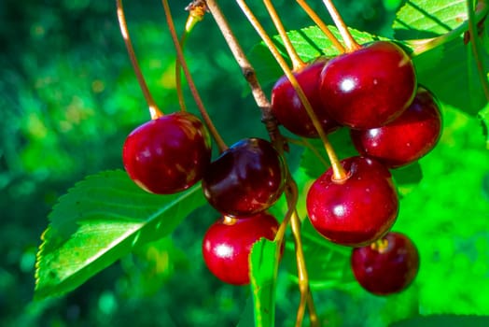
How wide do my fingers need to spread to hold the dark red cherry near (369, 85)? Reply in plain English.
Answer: Looks like 2.0 centimeters.
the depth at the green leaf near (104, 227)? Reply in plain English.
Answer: Its depth is about 26.1 centimeters.
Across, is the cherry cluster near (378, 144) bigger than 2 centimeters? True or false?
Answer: true
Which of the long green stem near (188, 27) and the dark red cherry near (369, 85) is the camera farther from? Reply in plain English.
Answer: The long green stem, I'd say.
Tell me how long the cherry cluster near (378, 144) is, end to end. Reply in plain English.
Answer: It measures roughly 5.2 centimeters.
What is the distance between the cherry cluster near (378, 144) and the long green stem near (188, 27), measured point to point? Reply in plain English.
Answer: Somewhere around 6.3 centimeters.
